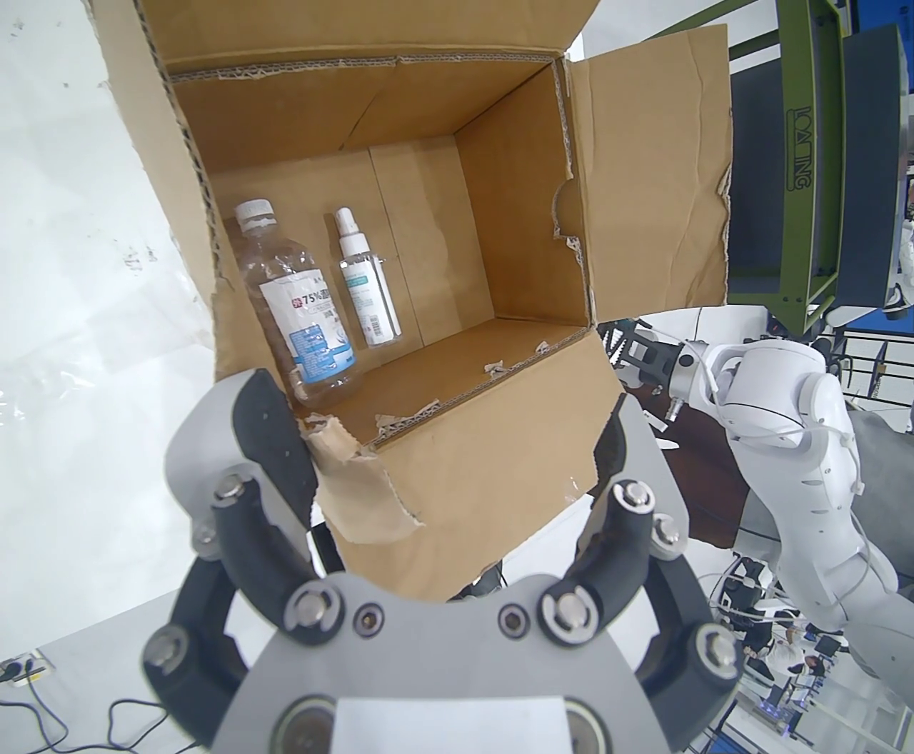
Q1. If I push the white cap at <255, 208> from its left side, will it move away from the centre or toward the centre of the photo?
A1. Toward the centre.

Q2. Tapping the white cap at <255, 208> on its left edge sends it which way, toward the centre or away from the centre of the image?
A2. Toward the centre.

